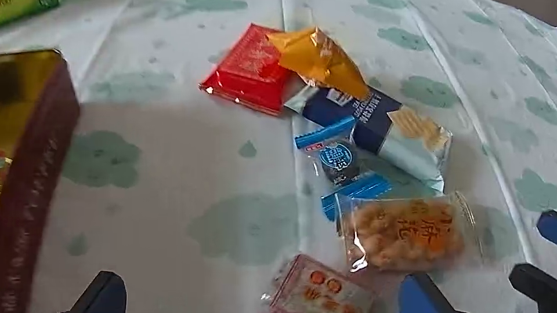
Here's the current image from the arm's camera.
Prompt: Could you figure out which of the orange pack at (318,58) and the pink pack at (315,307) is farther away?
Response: The orange pack.

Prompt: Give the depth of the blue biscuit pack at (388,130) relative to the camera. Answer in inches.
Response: 9.3 inches.

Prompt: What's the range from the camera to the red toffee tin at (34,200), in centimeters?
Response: 16.8 centimeters.

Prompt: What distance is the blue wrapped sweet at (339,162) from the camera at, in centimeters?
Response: 21.0 centimeters.

